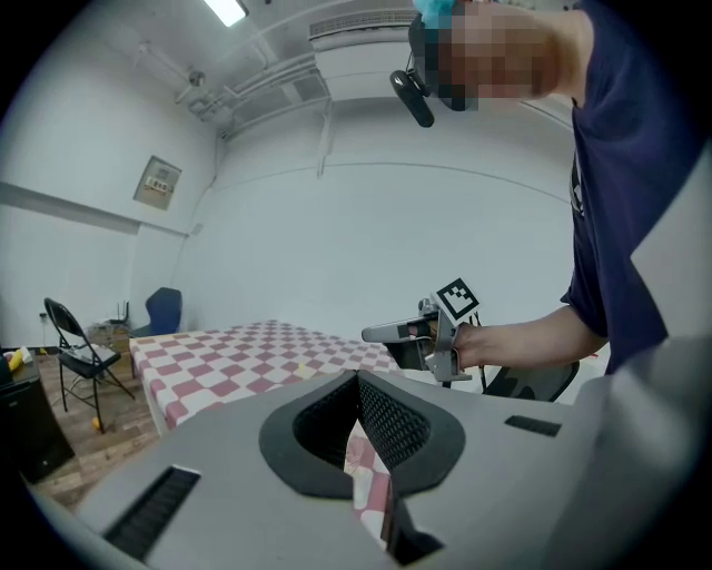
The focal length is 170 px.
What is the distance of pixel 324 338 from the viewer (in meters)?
1.086

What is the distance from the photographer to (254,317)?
140.6cm

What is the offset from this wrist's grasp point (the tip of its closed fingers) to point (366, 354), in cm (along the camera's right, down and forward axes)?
(5.5, 34.1, 80.2)

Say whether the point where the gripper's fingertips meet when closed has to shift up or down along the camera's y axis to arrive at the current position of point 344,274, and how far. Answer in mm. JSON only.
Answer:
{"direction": "up", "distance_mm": 133}

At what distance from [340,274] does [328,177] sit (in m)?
0.860

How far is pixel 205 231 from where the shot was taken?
1.715m

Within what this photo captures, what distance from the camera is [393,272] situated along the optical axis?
1.120 meters

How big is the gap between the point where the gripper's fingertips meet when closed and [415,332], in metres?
0.160

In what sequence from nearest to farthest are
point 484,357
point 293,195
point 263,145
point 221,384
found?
1. point 484,357
2. point 221,384
3. point 293,195
4. point 263,145

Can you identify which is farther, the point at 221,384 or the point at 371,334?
the point at 221,384

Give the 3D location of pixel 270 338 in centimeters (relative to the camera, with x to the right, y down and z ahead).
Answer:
(-48.9, 31.1, 88.7)

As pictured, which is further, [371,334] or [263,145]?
[263,145]

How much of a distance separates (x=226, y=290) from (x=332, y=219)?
1.342 m

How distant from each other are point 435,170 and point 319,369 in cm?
150.9

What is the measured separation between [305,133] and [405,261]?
1752mm

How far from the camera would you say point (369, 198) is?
118.4 centimetres

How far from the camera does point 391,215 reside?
113.9 cm

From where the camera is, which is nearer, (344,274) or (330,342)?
(330,342)

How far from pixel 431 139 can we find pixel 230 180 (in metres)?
2.331

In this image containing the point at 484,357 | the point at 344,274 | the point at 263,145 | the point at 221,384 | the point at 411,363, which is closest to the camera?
the point at 484,357

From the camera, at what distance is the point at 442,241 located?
41.18 inches

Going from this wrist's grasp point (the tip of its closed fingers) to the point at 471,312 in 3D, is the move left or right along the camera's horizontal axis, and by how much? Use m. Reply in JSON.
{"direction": "right", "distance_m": 0.163}

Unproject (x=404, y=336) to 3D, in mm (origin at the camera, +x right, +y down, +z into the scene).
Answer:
(75, 78, 244)

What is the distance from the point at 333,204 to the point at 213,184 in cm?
214.1

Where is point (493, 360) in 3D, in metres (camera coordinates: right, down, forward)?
(0.222, 0.120, 0.212)

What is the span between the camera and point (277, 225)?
138.8 cm

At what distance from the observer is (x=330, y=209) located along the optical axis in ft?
4.132
